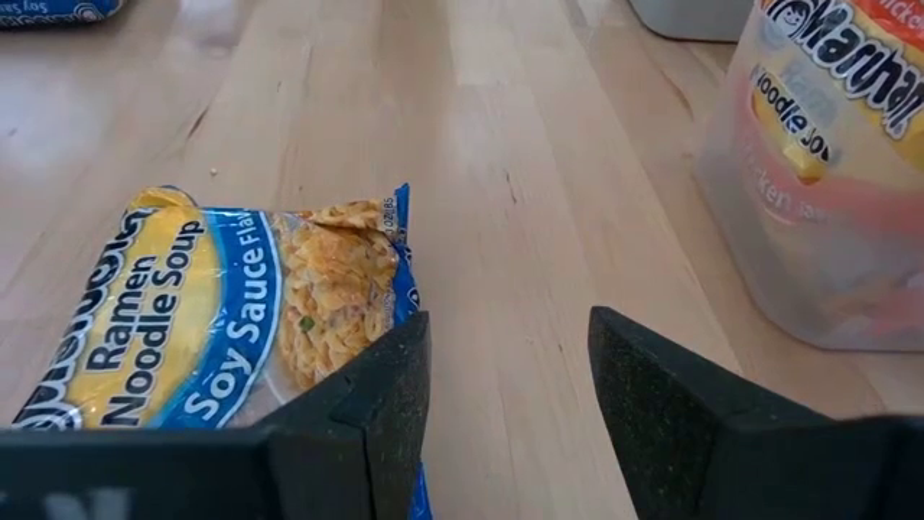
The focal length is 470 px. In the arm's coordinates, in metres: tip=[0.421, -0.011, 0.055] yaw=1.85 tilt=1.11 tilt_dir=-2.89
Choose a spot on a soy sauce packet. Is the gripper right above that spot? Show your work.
Soy sauce packet: pixel (217, 312)
Spot straight below the gripper: (482, 444)
Offset right in the picture ≈ -0.083 m
Offset up in the picture ≈ 0.024 m
Picture right, in the arm's axes = (cos(yaw), sin(yaw)) = (cos(1.85), sin(1.85)) = (-0.276, 0.961)
Picture up, in the arm's axes = (-sin(yaw), cos(yaw)) = (-0.961, -0.276)
Move = offset right · picture right + offset up · picture up = -0.083 · (-0.276, 0.961) + 0.024 · (-0.961, -0.276) = (0.000, -0.086) m
Goal = tip + move = (0.421, -0.011) + (0.000, -0.086) = (0.421, -0.097) m
Distance to move = √(0.000² + (-0.086)²) = 0.086 m
Lined up (within 0.02 m)? 0.086 ≥ 0.02, so no
